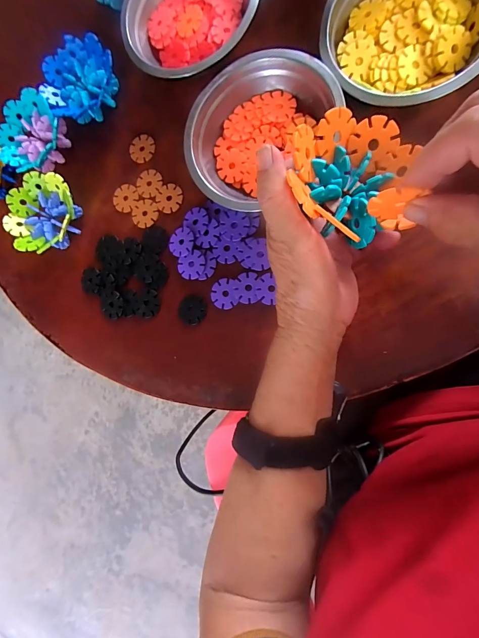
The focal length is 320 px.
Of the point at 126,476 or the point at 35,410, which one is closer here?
the point at 126,476

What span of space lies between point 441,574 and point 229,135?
0.37 m

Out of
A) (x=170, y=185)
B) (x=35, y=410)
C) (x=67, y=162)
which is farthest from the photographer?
(x=35, y=410)

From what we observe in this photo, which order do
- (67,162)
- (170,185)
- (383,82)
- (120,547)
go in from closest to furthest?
(383,82) → (170,185) → (67,162) → (120,547)

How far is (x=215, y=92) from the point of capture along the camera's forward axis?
1.007ft

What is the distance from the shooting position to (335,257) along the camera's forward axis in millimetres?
240

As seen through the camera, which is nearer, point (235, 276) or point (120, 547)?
point (235, 276)

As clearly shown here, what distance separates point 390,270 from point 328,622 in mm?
256

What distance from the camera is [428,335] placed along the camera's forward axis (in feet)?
0.95

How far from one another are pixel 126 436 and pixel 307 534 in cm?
86.5

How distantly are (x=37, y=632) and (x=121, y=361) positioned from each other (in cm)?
119.5

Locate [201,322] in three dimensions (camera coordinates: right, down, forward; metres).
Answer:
(-0.041, 0.004, 0.345)

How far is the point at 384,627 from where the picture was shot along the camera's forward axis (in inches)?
5.68

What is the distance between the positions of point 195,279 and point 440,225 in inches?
9.38

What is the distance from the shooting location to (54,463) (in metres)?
1.02

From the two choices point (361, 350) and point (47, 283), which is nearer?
point (361, 350)

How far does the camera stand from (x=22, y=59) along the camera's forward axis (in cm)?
42.2

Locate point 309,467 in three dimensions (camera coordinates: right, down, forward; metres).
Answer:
(0.048, 0.103, 0.223)

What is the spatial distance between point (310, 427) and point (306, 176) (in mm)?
162

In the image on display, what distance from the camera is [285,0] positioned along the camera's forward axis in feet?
1.12

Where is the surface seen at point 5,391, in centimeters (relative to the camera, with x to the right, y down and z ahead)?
(-78.3, 24.4, 107.7)

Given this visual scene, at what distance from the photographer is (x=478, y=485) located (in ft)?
0.59

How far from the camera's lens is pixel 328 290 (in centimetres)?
19.7
